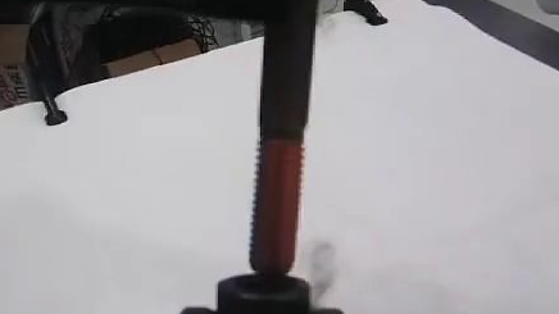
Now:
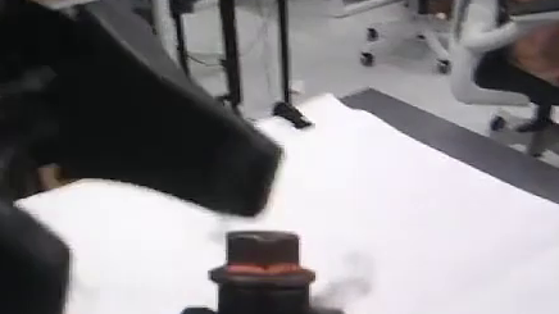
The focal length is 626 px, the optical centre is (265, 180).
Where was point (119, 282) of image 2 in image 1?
[182, 169]
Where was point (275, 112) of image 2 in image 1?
[347, 6]
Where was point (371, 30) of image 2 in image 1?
out of view
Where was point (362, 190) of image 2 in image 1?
[438, 91]
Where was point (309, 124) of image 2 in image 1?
[383, 21]
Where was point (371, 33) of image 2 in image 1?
out of view
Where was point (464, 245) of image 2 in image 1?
[548, 153]
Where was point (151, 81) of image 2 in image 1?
moved
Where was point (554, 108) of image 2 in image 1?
out of view
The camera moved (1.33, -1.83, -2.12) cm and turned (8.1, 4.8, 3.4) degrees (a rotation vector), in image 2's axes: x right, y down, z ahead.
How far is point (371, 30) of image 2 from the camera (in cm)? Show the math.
In image 1: out of view, so can't triangulate
Depth ~ 341.2 cm
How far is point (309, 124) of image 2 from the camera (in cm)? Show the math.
In image 1: (383, 21)
Lens distortion: small
Corrected for the turn = (383, 21) rotated by (-8.1, -4.8, -3.4) degrees = (320, 109)
Disparity in y = 109 - 124 = -15 px
Pixels from centre = 109 - 180 = -71 px
Depth = (focal length * move down - pixels from centre * move ahead) / disparity = (626 * (-1.83) - (-71) * (-2.12)) / (-15) = (-1145.58 - 150.52) / (-15) = -1296.1 / (-15) = 86.4 cm
